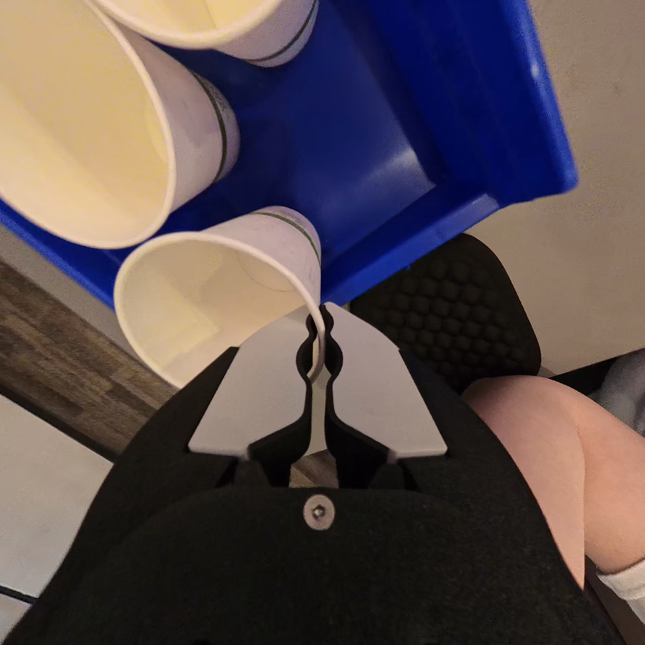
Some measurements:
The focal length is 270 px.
How far is the black chair seat seen at (446, 314) from where the picture was taken?
[A] 12.3 cm [B] 40.3 cm [C] 22.3 cm [D] 73.0 cm
C

The spot at (344, 511) nearer to the lens than the spot at (9, 401)?
[A] No [B] Yes
B

Compute the depth of the white paper cup seen at (216, 296) in camera coordinates.
[A] 15.1 cm [B] 29.9 cm
A

How far back from the lens is the blue bin seen at (349, 146)?
[A] 9.4 cm [B] 18.5 cm
B

How much depth separates the spot at (480, 197) from the spot at (20, 437)?
[A] 316.8 cm [B] 156.7 cm [C] 77.5 cm [D] 640.7 cm
B

Work out how far the spot at (266, 75) is from the camera's viewpoint.
[A] 16.9 cm [B] 48.9 cm [C] 24.1 cm [D] 34.3 cm
A

Identify whichever of the spot at (432, 430) and the spot at (579, 158) lies farther from the camera.
[A] the spot at (579, 158) [B] the spot at (432, 430)
A

